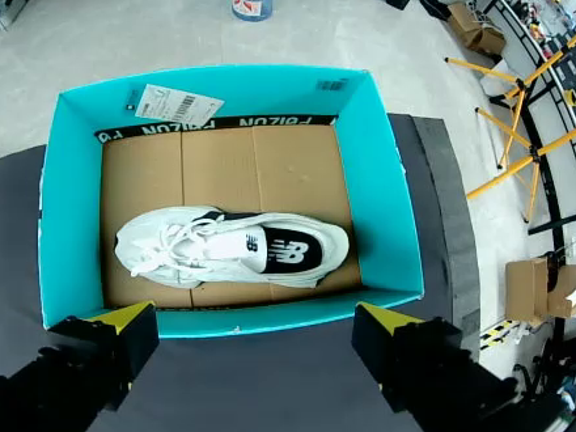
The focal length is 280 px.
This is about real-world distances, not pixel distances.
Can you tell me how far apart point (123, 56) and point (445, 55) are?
2424 mm

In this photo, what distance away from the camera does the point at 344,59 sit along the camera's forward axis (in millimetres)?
1491

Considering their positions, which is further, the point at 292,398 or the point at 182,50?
the point at 182,50

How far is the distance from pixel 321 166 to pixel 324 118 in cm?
8.0

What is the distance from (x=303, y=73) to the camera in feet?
1.00

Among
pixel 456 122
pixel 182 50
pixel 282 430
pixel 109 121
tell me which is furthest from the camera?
pixel 456 122

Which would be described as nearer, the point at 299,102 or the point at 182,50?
the point at 299,102

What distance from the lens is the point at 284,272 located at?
338 mm

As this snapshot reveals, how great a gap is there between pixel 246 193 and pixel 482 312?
1.72 meters

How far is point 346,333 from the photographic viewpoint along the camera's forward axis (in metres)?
0.39

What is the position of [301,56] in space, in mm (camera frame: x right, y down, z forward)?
(103, -933, 1430)

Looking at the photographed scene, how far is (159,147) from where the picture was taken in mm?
388

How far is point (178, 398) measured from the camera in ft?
1.06

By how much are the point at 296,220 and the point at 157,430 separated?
39.9 cm

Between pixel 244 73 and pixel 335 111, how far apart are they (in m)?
0.17

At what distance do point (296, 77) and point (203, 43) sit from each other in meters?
1.41

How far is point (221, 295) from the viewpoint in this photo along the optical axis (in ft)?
1.20

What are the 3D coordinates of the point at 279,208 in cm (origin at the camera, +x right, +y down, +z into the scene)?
(-1.2, -1.1, 40.8)

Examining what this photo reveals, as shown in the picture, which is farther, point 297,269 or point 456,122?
point 456,122

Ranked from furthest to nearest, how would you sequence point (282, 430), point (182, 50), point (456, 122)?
point (456, 122) → point (182, 50) → point (282, 430)

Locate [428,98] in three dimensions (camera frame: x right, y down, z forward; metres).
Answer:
(0.968, -0.766, 1.559)

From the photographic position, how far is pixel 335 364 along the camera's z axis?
0.38m

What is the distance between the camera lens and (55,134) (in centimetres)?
22.5
